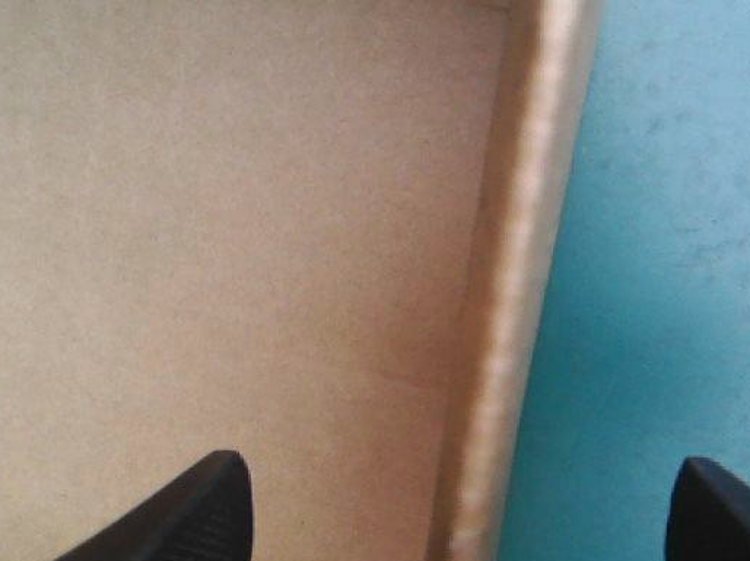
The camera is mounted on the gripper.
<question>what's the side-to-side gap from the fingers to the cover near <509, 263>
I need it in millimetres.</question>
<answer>The TCP must translate sideways to align with the cover near <509, 263>, by 12 millimetres to the right.</answer>
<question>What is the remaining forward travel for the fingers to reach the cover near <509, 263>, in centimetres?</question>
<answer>In the pointing direction, the distance still to close between the jaws and the cover near <509, 263> is 6.4 centimetres.</answer>
